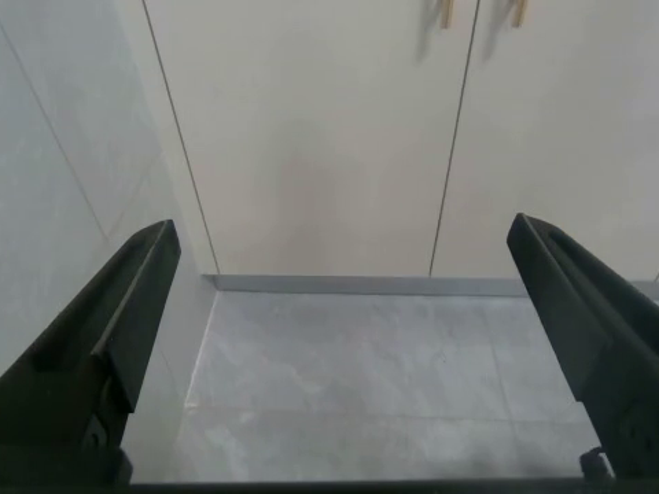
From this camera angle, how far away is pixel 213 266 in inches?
32.35

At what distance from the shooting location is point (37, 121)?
1.310ft

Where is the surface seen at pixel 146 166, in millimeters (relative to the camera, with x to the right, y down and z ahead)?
(-257, -113, 611)

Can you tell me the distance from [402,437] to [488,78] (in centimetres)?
55.1

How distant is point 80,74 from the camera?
461 millimetres

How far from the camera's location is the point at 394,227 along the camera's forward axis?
747mm

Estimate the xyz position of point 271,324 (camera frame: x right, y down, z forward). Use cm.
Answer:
(-11.6, 15.3, 87.7)

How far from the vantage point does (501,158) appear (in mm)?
652

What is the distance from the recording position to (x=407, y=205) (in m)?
0.714

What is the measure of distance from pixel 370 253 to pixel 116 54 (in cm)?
48.7

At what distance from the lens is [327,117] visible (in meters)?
0.610

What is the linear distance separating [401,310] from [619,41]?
1.845ft

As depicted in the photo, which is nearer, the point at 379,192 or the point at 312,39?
the point at 312,39

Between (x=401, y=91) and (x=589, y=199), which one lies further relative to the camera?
(x=589, y=199)

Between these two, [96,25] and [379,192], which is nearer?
[96,25]

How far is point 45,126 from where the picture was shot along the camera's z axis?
0.411m

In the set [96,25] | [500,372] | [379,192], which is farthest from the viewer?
[500,372]

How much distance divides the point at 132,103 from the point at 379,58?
32.2cm

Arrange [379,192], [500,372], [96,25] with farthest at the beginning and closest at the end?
[500,372] > [379,192] > [96,25]

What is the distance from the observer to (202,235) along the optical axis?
0.769m

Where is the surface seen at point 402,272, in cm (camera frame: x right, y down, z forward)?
(13.4, 4.6, 82.3)

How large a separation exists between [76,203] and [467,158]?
0.514m

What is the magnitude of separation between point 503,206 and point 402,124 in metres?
0.226
